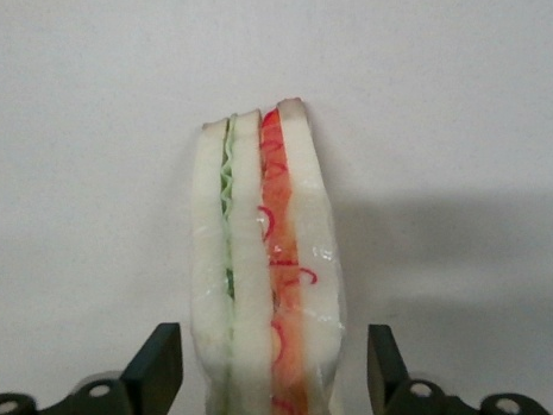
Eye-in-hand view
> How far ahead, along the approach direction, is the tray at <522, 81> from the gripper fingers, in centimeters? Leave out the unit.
5.6
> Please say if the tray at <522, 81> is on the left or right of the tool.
right
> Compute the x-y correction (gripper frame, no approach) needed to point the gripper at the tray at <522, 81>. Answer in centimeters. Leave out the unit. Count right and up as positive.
(10.6, 9.4)
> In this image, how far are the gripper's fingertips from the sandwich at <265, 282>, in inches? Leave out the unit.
1.1
